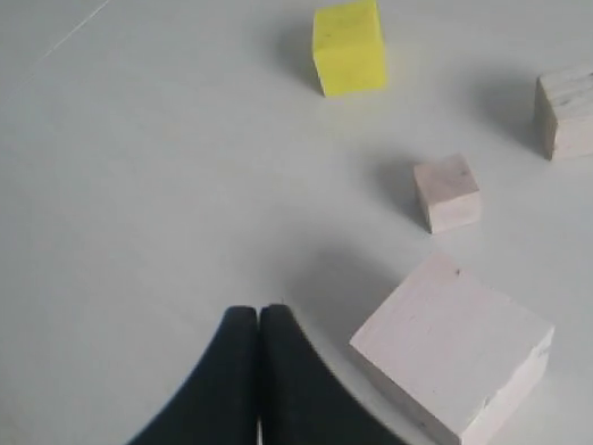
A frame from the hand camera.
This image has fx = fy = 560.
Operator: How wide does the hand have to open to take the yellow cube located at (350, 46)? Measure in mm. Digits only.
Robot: 66
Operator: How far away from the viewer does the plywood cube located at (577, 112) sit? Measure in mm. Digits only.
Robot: 413
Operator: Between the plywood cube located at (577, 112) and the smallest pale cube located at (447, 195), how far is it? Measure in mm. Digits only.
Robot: 111
